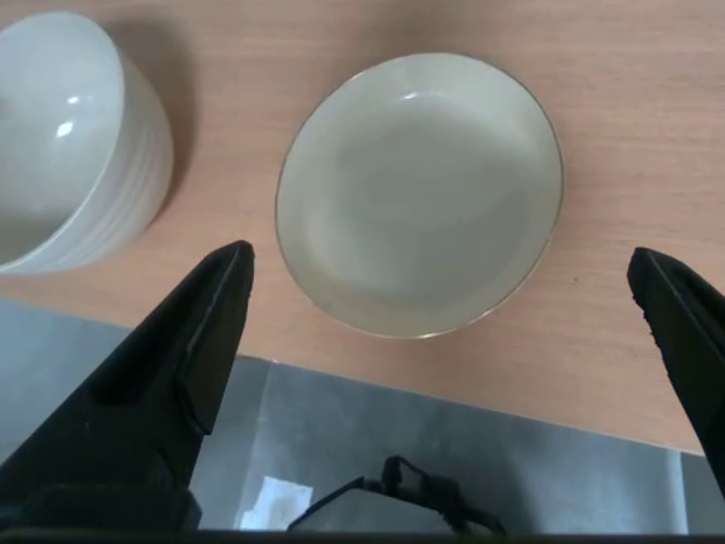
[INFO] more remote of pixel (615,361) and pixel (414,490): pixel (414,490)
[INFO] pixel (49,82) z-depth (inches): 13.9
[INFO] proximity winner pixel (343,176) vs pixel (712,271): pixel (712,271)
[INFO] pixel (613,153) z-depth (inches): 9.2
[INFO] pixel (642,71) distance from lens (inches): 9.2
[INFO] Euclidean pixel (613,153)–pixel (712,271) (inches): 2.9
